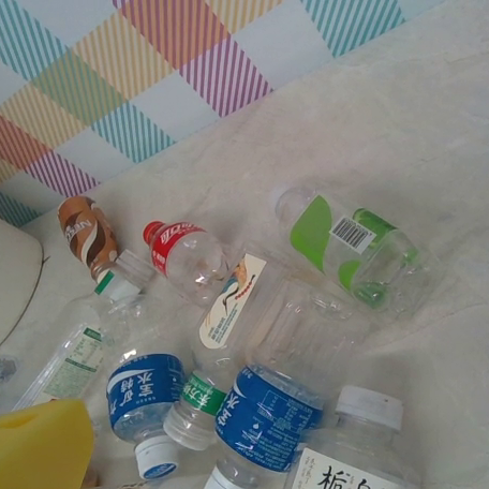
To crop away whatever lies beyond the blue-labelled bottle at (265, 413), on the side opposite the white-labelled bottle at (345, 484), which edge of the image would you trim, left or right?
left

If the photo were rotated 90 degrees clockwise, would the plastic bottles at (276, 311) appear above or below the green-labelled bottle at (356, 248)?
above

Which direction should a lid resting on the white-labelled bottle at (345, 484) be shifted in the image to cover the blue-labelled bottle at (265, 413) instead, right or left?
left

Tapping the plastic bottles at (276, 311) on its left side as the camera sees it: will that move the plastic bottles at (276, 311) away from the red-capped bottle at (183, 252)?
yes

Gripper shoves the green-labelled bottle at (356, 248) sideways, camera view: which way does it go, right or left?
right

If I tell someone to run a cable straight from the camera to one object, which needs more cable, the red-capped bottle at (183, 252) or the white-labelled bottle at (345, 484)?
the red-capped bottle

